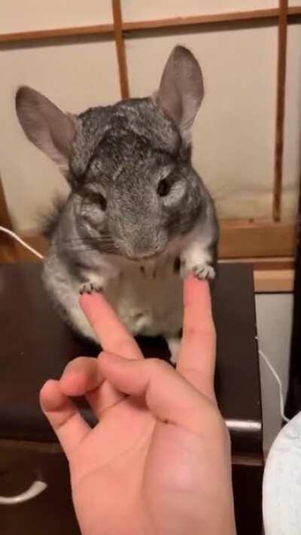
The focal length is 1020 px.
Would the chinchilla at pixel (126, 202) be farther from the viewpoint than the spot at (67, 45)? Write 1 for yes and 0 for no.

0

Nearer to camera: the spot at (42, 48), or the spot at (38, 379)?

spot at (38, 379)

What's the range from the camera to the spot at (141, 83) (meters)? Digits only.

0.995

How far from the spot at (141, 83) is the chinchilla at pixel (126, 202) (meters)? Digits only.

0.321

